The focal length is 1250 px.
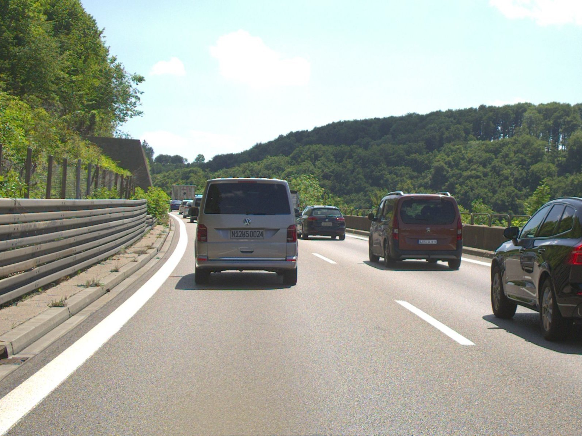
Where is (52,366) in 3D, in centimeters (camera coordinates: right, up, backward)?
(-220, -136, -1152)

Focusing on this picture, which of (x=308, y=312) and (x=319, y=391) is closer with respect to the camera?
(x=319, y=391)

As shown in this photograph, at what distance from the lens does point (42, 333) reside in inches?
530

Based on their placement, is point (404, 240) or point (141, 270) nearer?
point (141, 270)

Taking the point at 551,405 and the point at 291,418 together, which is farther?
the point at 551,405

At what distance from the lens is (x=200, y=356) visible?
40.4 ft

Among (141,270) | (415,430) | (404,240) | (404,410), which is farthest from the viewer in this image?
(404,240)

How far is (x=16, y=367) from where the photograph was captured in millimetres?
11593

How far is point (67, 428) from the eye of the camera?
329 inches

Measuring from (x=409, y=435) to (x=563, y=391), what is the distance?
2.51 m

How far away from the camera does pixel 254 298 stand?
19.7 meters

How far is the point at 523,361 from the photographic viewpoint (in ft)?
40.1

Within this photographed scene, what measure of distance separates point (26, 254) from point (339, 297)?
582 cm

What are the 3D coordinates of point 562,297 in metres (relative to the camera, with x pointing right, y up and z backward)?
(3.01, -0.87, -13.78)

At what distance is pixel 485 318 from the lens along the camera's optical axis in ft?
55.3

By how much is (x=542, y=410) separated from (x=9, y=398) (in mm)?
4077

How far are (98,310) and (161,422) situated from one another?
356 inches

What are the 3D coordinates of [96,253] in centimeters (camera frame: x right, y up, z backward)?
(-368, -66, -2362)

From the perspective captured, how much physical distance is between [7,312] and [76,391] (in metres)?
5.44

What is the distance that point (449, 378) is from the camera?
1085 centimetres

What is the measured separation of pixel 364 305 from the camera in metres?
18.6

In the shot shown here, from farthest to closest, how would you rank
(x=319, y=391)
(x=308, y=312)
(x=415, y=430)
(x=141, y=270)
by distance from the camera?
(x=141, y=270) → (x=308, y=312) → (x=319, y=391) → (x=415, y=430)

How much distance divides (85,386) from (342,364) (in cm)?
265
